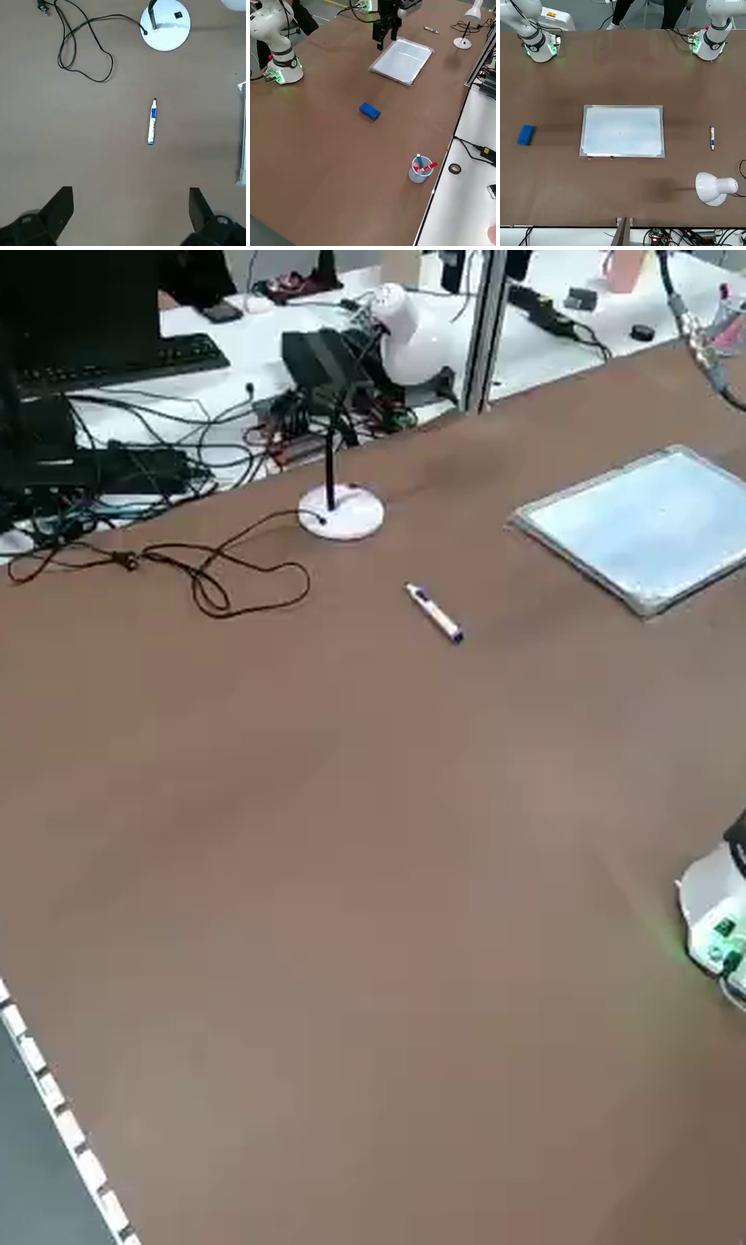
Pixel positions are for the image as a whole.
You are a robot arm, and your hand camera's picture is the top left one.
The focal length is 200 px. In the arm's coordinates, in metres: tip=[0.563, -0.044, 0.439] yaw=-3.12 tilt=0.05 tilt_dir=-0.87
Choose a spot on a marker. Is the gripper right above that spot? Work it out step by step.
Marker: at (152, 121)
Where the gripper would land: (147, 129)
Gap right in the image ≈ 0.017 m
Gap up in the image ≈ 0.026 m
Image right, in the arm's axes = (cos(yaw), sin(yaw)) = (cos(-3.12), sin(-3.12)) = (-1.000, -0.022)
Image up, in the arm's axes = (-sin(yaw), cos(yaw)) = (0.022, -1.000)
Move = gap right × image right + gap up × image up = 0.017 × (-1.000, -0.022) + 0.026 × (0.022, -1.000) = (-0.016, -0.026) m
New position = tip + move = (0.563, -0.044) + (-0.016, -0.026) = (0.547, -0.070) m
Length of the move = √((-0.016)² + (-0.026)²) = 0.031 m
Lined up (within 0.02 m)? 0.031 ≥ 0.02, so no
